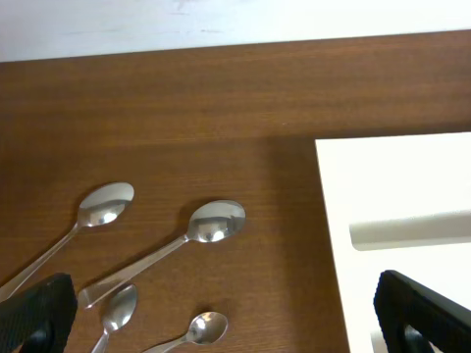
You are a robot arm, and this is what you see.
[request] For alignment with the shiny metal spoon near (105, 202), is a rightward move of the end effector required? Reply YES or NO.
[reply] NO.
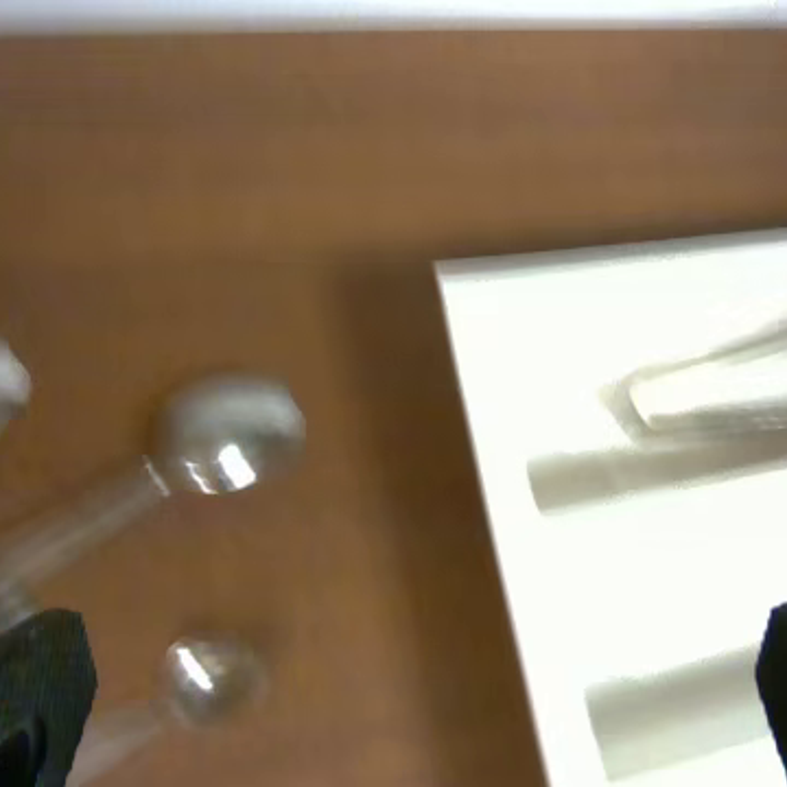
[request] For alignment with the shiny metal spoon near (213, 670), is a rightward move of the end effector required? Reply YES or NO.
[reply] NO.
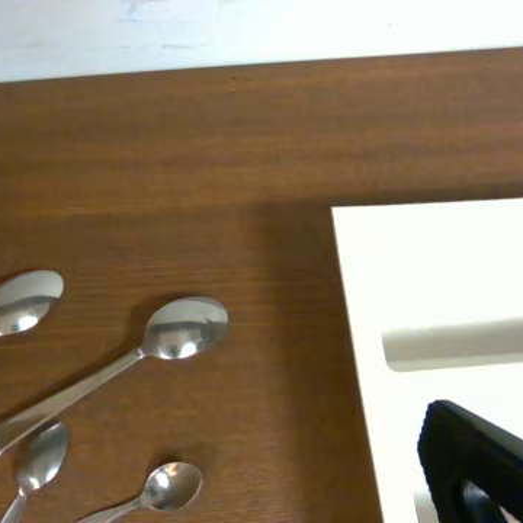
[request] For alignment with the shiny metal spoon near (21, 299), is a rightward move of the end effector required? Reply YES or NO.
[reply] NO.
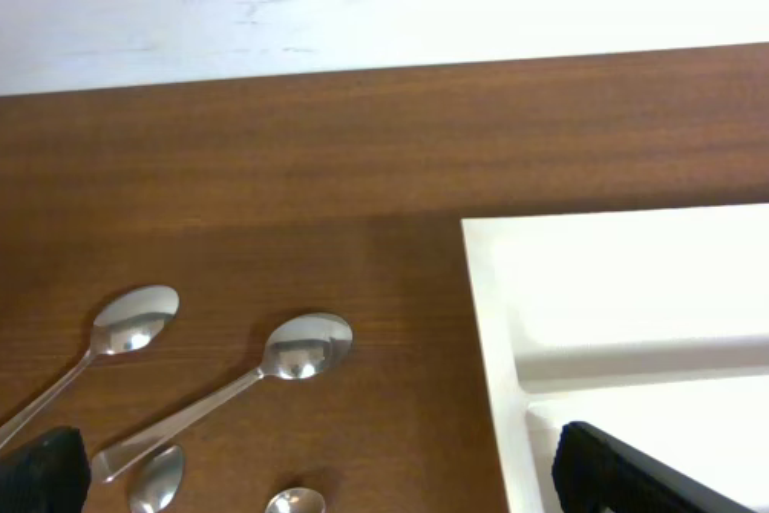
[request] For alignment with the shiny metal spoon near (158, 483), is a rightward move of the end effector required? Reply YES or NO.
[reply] NO.
